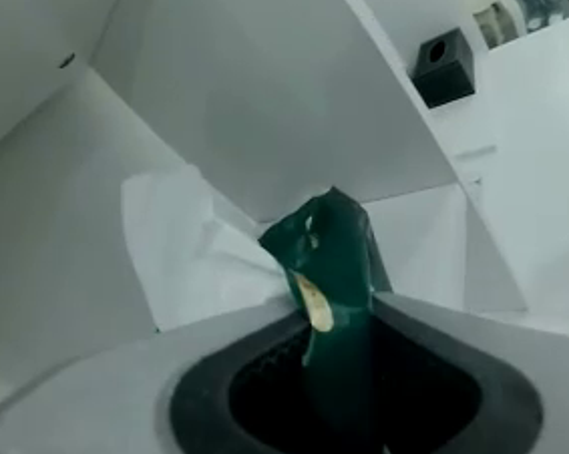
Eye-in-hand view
Q1. Please give distance of pixel (535, 95) from pixel (427, 49). I need it in millimetres. Just the number.
A1. 314

Q2. Please give distance of pixel (99, 169) from pixel (527, 266). I need it in millimetres. Just the number.
A2. 490

Q3. Please give distance of pixel (551, 223) from pixel (276, 191). I need it in millimetres. Just the number.
A3. 374

Q4. depth of pixel (276, 191)
I need it in millimetres. Just the number.
A4. 258

Q5. In this picture, how far from the camera is pixel (427, 49) in millimetres? Just the number.
A5. 624

